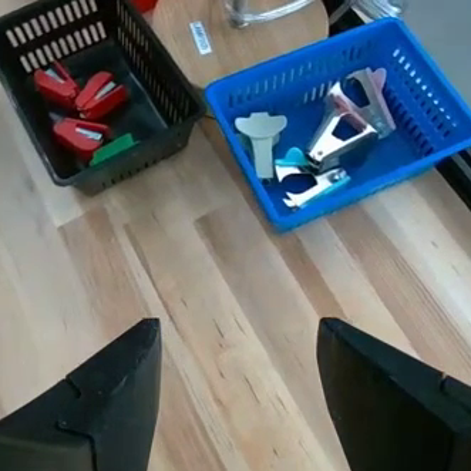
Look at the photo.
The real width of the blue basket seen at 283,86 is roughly 15.3 cm.
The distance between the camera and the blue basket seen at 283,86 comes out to 33.9 cm.
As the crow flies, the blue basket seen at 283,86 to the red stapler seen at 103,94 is 14.0 cm.
